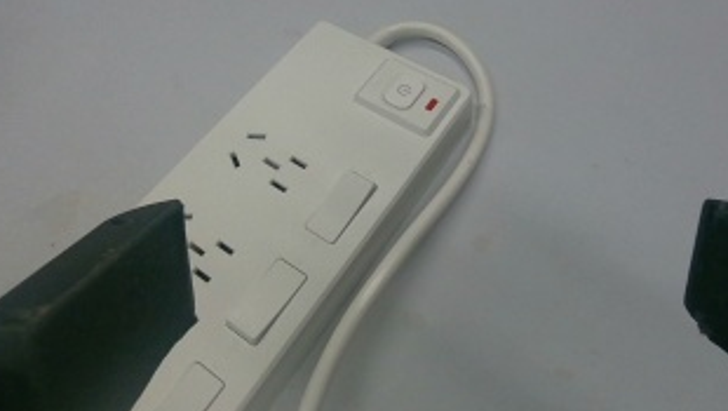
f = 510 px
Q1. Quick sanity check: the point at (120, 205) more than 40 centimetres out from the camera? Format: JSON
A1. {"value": false}

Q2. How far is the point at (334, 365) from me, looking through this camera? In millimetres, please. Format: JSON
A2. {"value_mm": 179}

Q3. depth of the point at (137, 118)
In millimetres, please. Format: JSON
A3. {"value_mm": 261}

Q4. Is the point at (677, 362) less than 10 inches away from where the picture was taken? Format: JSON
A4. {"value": true}

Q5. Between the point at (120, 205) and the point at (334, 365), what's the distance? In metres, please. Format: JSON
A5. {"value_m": 0.129}

